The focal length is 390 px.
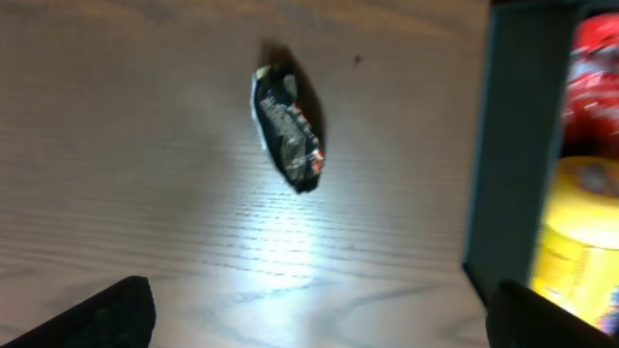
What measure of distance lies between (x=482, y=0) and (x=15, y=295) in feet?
1.280

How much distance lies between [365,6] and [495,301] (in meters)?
0.182

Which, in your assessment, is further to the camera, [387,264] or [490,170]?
[387,264]

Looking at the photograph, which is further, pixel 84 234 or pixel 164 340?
pixel 164 340

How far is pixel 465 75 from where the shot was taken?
0.774ft

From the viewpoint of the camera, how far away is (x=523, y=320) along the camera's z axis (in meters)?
0.079

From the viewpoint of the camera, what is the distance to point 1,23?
0.230m

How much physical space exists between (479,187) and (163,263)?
0.758ft

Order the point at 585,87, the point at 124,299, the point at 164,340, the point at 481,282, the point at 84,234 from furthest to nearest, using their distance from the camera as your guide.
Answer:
the point at 164,340 → the point at 84,234 → the point at 481,282 → the point at 585,87 → the point at 124,299

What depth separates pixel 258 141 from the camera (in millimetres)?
255

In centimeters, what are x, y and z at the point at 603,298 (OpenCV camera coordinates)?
(14.3, 6.0, 18.7)

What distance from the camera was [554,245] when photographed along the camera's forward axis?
0.188m

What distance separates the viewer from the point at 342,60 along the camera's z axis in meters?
0.234

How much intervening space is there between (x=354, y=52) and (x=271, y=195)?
10.9 centimetres

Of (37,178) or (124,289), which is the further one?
(37,178)

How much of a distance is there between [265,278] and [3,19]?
0.235 metres

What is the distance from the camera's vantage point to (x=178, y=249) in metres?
0.289

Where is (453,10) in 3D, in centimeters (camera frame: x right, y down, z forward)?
(8.4, -9.5, 22.2)

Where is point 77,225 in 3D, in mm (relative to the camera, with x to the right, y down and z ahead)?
(-166, 37, 282)

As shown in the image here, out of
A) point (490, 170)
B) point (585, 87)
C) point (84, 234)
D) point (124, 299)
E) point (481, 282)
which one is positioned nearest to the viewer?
point (124, 299)

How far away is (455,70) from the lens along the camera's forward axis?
9.25 inches

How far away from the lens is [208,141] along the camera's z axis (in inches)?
10.08

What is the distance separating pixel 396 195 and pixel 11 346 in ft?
0.761
